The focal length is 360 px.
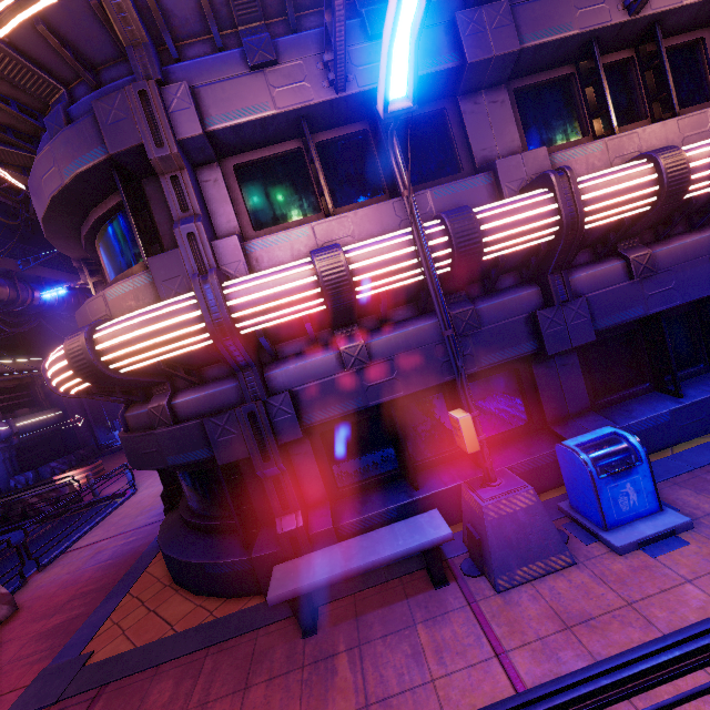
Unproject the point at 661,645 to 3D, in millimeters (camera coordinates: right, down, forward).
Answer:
(1823, 1724, 2109)

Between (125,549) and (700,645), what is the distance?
1091cm

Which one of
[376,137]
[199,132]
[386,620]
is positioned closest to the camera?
[386,620]

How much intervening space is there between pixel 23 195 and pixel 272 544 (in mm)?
19839

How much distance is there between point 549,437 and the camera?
6.29m

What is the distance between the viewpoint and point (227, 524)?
20.6 feet

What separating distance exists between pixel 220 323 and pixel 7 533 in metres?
17.9

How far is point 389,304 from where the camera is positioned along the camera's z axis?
5621 millimetres

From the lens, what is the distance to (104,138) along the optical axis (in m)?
4.97

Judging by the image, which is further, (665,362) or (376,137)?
(665,362)

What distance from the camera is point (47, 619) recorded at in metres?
6.90

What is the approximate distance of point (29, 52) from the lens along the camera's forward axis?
16.3 feet

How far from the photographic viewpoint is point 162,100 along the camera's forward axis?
501 centimetres

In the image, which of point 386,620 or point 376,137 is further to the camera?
point 376,137

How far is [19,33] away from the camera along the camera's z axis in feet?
15.6

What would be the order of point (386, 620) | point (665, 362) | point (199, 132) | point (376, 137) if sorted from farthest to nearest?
point (665, 362) → point (376, 137) → point (199, 132) → point (386, 620)

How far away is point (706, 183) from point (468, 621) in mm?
6829

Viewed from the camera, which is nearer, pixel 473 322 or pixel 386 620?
pixel 386 620

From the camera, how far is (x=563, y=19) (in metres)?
5.65

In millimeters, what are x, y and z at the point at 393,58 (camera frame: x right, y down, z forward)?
(371, -2875, 3439)

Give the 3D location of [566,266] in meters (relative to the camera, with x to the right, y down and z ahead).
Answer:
(3.27, -1.37, 5.50)

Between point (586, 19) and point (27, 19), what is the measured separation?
811 cm

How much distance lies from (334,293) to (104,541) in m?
10.5
